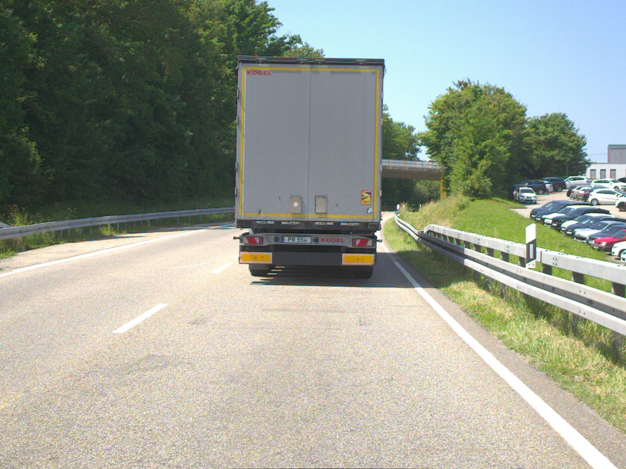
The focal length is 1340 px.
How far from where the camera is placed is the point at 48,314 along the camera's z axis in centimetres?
1821

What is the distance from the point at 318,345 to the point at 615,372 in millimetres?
3860

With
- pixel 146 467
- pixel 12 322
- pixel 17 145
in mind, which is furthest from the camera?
pixel 17 145

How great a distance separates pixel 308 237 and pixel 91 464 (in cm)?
1843

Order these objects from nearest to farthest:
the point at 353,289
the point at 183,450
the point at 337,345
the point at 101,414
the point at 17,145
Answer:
the point at 183,450 < the point at 101,414 < the point at 337,345 < the point at 353,289 < the point at 17,145

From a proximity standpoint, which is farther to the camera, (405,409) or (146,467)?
(405,409)

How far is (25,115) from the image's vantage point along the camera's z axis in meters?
53.2

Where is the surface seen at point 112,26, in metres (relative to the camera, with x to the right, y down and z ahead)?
(-9.29, -9.58, 62.19)

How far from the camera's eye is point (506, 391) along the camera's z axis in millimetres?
11298

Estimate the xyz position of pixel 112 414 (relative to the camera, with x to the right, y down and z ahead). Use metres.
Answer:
(-1.47, 1.31, 9.86)

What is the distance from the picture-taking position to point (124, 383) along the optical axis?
11417 millimetres

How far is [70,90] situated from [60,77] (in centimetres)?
124

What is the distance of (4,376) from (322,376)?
9.26ft

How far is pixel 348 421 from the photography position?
9607mm

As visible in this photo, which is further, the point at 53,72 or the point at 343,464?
the point at 53,72

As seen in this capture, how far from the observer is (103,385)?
11.4m

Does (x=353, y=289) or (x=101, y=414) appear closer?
(x=101, y=414)

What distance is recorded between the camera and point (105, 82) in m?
62.8

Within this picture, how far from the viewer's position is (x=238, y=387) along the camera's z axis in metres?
11.3

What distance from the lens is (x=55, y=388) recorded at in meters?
11.1

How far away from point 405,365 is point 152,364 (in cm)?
246

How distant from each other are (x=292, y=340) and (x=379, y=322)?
2.68m

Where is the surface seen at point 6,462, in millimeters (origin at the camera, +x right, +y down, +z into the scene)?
(-1809, 1340, 7936)
